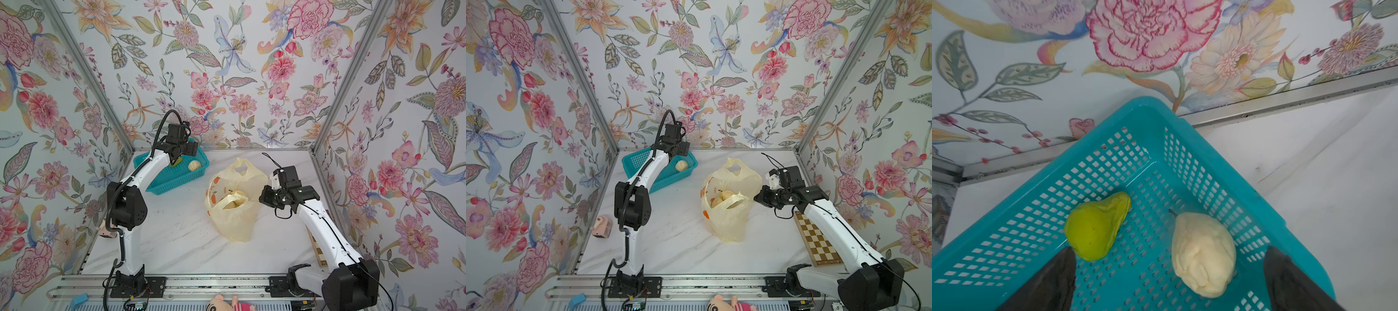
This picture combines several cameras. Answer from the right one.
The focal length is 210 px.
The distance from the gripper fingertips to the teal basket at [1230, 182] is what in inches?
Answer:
Around 4.7 inches to the teal basket at [1230, 182].
